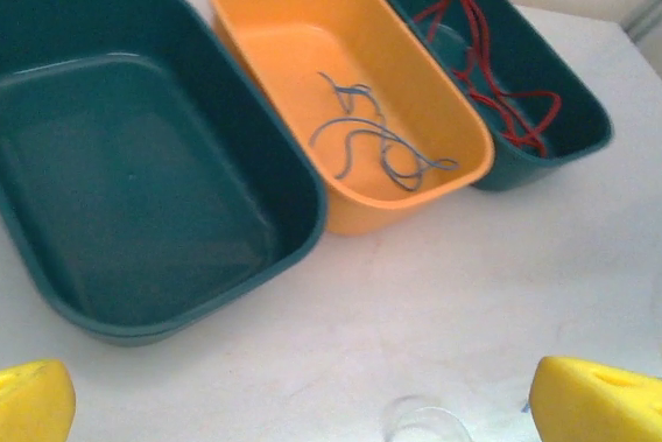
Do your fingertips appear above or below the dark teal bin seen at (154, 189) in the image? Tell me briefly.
In the image, the fingertips are below the dark teal bin seen at (154, 189).
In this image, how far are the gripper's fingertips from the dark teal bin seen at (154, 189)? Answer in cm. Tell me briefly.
About 24.4 centimetres straight-line.
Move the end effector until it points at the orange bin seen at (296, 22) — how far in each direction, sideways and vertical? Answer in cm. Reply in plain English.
Needs 0.1 centimetres to the left and 4.5 centimetres up to point at the orange bin seen at (296, 22).
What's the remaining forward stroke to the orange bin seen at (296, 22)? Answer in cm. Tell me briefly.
Still 40.7 centimetres.
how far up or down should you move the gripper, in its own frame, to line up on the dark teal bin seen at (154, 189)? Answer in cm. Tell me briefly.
It's 5.0 centimetres down.
